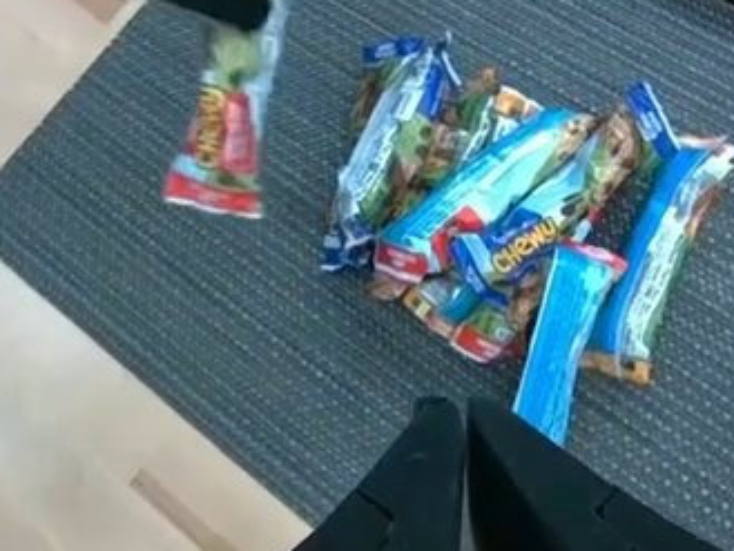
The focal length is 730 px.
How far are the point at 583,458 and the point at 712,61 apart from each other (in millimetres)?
224

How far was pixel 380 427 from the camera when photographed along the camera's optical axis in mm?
362

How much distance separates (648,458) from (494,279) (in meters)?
0.11

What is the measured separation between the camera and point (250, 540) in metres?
0.36

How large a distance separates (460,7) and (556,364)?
224 mm

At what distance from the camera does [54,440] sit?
0.40 meters

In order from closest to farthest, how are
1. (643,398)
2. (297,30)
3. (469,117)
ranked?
(643,398) < (469,117) < (297,30)

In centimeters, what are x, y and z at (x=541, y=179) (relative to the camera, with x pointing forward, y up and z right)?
(34.8, 4.6, 8.4)

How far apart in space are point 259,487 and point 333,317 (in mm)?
94

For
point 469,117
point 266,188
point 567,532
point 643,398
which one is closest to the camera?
point 567,532

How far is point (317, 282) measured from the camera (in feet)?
1.29

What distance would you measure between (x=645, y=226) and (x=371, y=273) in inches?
5.42

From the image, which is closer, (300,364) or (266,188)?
(300,364)

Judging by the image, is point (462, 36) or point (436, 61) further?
point (462, 36)

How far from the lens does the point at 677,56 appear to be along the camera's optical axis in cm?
39.2

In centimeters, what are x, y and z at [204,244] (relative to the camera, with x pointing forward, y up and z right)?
(41.3, 1.7, -9.0)

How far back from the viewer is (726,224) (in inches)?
14.11

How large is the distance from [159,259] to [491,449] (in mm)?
358

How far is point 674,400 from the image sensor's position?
0.34 m

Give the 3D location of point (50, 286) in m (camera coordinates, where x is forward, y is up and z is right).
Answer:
(0.424, -0.007, -0.180)

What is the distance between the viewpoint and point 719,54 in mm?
388

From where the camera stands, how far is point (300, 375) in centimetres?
37.8

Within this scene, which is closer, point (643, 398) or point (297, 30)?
point (643, 398)
